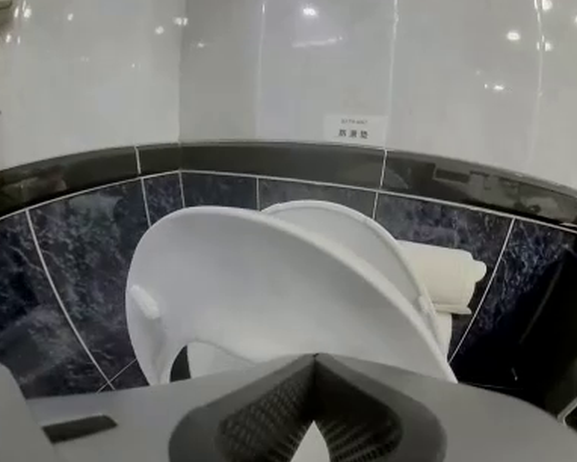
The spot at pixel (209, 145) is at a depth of 47.2 cm.
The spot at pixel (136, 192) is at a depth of 44.3 cm.
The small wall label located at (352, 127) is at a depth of 33.7 cm.
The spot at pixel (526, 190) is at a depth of 23.9 cm.
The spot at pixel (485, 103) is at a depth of 23.4 cm.
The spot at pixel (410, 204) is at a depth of 33.4 cm.
